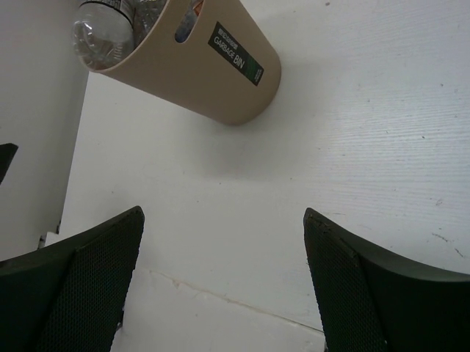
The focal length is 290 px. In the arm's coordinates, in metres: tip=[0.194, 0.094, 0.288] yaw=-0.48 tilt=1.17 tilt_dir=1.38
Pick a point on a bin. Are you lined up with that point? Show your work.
Bin: at (201, 70)
Going straight down, the gripper lands at: (349, 228)
Error right in the image ≈ -0.117 m
Error up in the image ≈ 0.181 m
Image right, in the arm's axes = (cos(yaw), sin(yaw)) = (cos(-0.48), sin(-0.48)) = (0.887, -0.462)
Image up, in the arm's axes = (-sin(yaw), cos(yaw)) = (0.462, 0.887)
Move = error right × image right + error up × image up = -0.117 × (0.887, -0.462) + 0.181 × (0.462, 0.887) = (-0.020, 0.215) m
Target = tip + move = (0.194, 0.094) + (-0.020, 0.215) = (0.174, 0.309) m
Length of the move = √((-0.020)² + 0.215²) = 0.216 m
Lined up (within 0.02 m)? 0.216 ≥ 0.02, so no
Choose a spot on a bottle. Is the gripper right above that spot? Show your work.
Bottle: at (103, 30)
Going straight down, the gripper lands at: (349, 228)
Error right in the image ≈ -0.166 m
Error up in the image ≈ 0.193 m
Image right, in the arm's axes = (cos(yaw), sin(yaw)) = (cos(-0.48), sin(-0.48)) = (0.887, -0.462)
Image up, in the arm's axes = (-sin(yaw), cos(yaw)) = (0.462, 0.887)
Move = error right × image right + error up × image up = -0.166 × (0.887, -0.462) + 0.193 × (0.462, 0.887) = (-0.058, 0.248) m
Target = tip + move = (0.194, 0.094) + (-0.058, 0.248) = (0.136, 0.342) m
Length of the move = √((-0.058)² + 0.248²) = 0.255 m
Lined up (within 0.02 m)? 0.255 ≥ 0.02, so no
